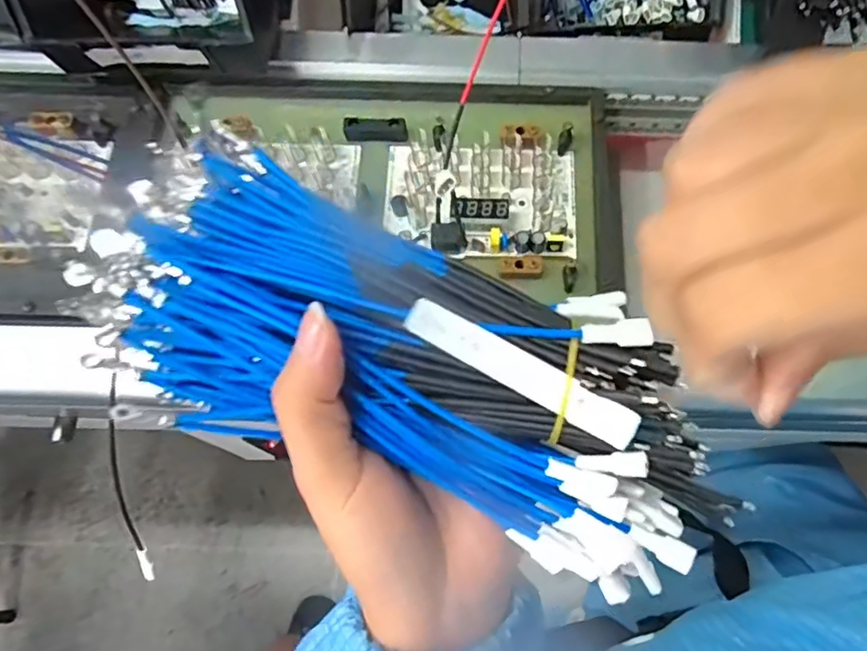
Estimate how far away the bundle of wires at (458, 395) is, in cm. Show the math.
Edge pixels: (94, 238), (729, 518)
Actual span: about 23.4 cm
Span in the image = sqrt((729 - 94)^2 + (518 - 238)^2) = 694 px
Focal length: about 570 px
Distance = focal length * actual span / span in the image = 570 * 23.4 / 694 = 19.2 cm
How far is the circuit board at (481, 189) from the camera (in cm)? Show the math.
Edge pixels: (386, 190), (575, 190)
Actual span: about 13.4 cm
Span in the image = 575 - 386 = 189 px
Distance = focal length * actual span / span in the image = 570 * 13.4 / 189 = 40.4 cm
